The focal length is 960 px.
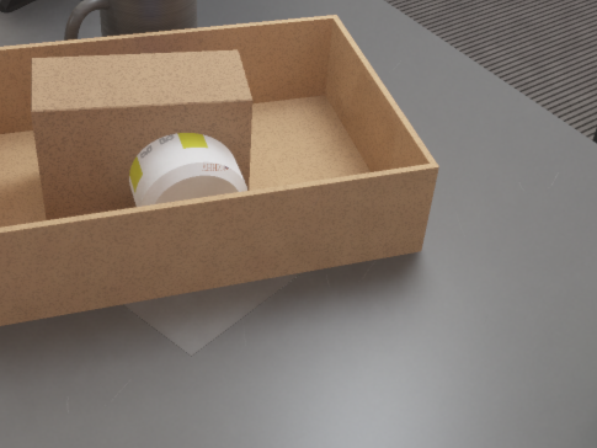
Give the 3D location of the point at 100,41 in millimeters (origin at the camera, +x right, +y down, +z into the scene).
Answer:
(-145, -134, 711)

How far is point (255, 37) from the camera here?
2.460ft

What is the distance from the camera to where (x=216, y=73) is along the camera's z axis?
25.42 inches

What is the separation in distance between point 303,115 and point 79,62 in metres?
0.20

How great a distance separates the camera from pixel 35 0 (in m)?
0.90

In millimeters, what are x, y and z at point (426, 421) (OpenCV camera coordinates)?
(75, 116, 562)

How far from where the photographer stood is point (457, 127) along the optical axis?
0.79 meters

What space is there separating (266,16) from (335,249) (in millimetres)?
340

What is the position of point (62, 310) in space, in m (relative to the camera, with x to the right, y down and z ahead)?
(-0.148, 0.054, 0.603)

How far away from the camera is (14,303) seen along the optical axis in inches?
23.11

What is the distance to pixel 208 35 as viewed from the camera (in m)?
0.74

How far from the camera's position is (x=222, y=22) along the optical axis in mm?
891

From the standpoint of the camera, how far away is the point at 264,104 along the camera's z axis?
791mm

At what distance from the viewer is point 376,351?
60.1 centimetres

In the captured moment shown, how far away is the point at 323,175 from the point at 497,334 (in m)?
0.19
